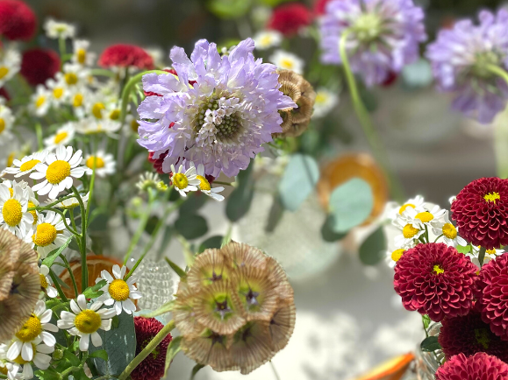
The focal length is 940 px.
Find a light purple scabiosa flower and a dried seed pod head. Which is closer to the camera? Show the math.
Light purple scabiosa flower: at (211, 108), depth: about 35.8 cm
Dried seed pod head: at (300, 101), depth: about 40.0 cm
Compare the depths: 35.8 < 40.0
Closer: light purple scabiosa flower
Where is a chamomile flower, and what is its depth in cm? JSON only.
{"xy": [86, 321], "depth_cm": 34.9}
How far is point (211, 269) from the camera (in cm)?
33.0
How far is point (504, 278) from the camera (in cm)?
34.3
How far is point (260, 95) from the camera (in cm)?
35.5
